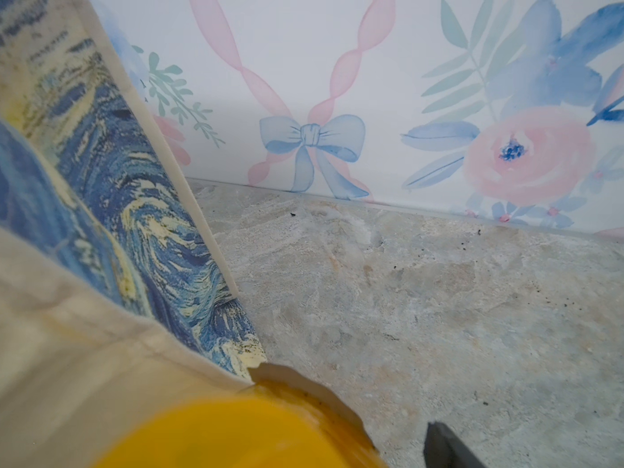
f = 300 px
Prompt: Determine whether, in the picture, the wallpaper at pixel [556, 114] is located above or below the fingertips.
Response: Above.

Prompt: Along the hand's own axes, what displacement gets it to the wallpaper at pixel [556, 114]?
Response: Right: 10.1 in, up: 3.2 in, forward: 12.0 in.

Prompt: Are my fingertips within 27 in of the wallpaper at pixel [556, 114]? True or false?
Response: True.

